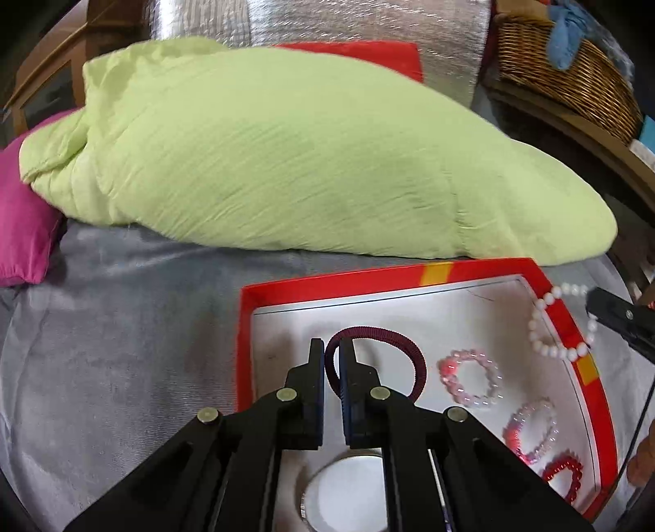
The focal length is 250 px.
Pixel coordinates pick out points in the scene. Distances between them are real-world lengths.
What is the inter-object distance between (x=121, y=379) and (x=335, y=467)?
0.17 metres

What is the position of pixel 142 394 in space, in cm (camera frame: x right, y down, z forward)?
(-13.1, 8.1, 12.9)

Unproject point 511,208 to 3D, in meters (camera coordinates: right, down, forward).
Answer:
(0.171, -0.067, 0.180)

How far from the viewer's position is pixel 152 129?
113 millimetres

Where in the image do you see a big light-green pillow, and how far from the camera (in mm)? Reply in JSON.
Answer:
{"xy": [287, 164], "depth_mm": 144}

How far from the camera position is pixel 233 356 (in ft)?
0.52

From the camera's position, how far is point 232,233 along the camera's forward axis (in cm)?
17.4

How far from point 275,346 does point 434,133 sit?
187mm

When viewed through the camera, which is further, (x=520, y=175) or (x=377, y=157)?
(x=520, y=175)

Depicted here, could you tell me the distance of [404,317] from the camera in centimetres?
17.3

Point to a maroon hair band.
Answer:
[393, 352]

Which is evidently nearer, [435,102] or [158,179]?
[158,179]

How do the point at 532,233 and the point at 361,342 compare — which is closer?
the point at 361,342

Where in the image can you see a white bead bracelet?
[561, 323]

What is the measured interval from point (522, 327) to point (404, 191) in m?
0.16

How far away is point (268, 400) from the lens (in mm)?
77

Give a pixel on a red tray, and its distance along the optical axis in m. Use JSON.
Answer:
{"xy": [369, 282], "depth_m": 0.172}

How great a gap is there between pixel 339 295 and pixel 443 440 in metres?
0.12

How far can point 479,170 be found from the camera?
0.534 ft

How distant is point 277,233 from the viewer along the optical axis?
0.18 m

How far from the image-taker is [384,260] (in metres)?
0.21
